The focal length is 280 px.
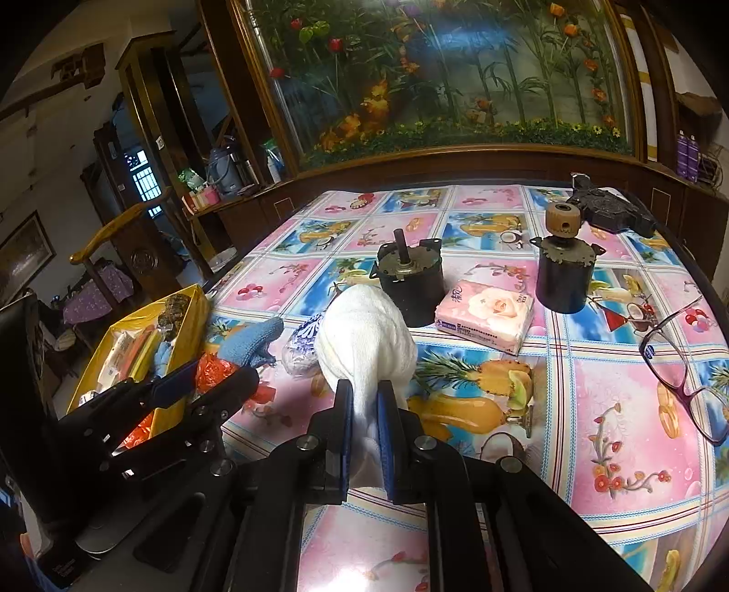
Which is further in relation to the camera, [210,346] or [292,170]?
[292,170]

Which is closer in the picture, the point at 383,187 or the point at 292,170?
the point at 383,187

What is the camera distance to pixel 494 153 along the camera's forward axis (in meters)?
0.950

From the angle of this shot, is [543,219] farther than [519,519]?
Yes

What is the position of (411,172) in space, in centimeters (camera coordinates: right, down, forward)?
(24.3, -66.6, 117.8)

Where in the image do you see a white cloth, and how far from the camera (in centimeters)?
[365, 342], 11.6 centimeters

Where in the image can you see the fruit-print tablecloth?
(615, 433)

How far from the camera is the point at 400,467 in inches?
2.84

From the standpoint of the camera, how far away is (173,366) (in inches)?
10.06

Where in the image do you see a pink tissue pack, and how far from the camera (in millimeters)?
[485, 314], 210 millimeters

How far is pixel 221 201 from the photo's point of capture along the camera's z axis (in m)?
1.610

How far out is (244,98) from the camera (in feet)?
3.968

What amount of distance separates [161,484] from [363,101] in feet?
4.800

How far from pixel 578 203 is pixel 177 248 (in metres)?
4.399

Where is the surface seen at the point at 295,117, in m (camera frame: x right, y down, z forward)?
(-0.359, -1.102, 1.253)

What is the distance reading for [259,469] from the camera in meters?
0.068

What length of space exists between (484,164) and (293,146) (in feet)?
3.373

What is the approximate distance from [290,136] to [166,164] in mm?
1185

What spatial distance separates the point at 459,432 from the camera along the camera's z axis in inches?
6.76

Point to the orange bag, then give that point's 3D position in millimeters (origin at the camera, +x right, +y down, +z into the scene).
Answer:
[214,369], at (-91, 35, 157)

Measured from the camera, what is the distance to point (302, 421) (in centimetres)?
21.4
